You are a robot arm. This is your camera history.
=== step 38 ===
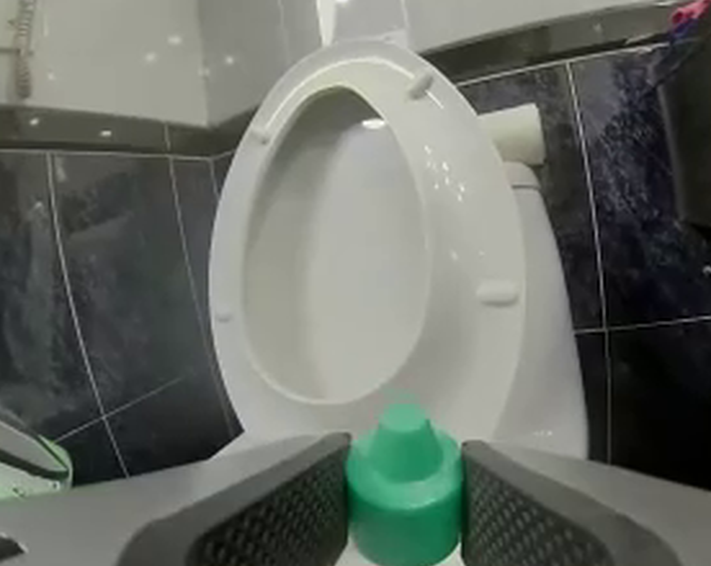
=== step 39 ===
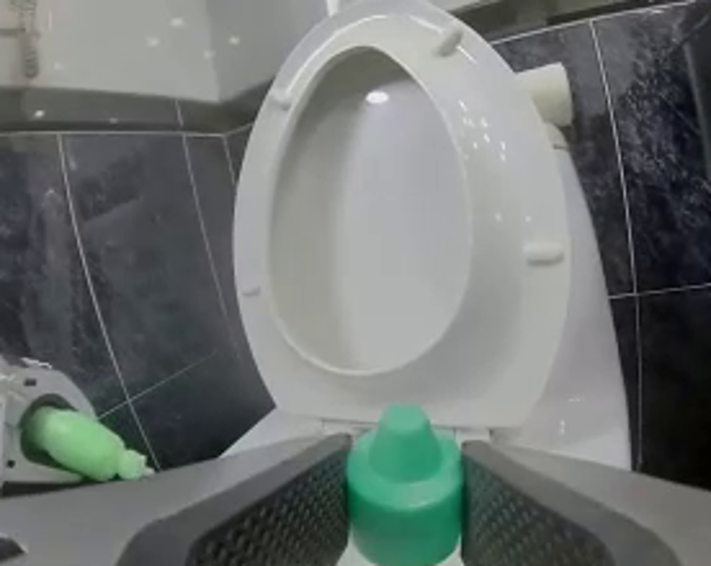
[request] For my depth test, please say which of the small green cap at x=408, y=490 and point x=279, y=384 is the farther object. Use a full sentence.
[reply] Between the small green cap at x=408, y=490 and point x=279, y=384, the one lying at greater depth is point x=279, y=384.
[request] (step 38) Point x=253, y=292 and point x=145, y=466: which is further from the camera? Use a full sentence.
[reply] Comparing point x=253, y=292 with point x=145, y=466, the object at greater depth is point x=145, y=466.
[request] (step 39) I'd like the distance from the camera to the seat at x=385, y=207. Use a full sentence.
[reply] Looking through the camera, the seat at x=385, y=207 is about 39.1 centimeters away.
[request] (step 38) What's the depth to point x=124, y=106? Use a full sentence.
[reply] The distance between the lens and point x=124, y=106 is 59.7 centimeters.
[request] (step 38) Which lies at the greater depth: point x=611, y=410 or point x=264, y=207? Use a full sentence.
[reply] Seen from the camera, of point x=611, y=410 and point x=264, y=207 the further one is point x=611, y=410.
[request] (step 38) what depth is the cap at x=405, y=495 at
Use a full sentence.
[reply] Looking through the camera, the cap at x=405, y=495 is about 9.8 centimeters away.
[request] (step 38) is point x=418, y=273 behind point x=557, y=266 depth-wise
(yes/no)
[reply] No
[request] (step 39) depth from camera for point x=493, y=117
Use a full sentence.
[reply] From where the picture was taken, point x=493, y=117 is about 28.5 centimeters away.
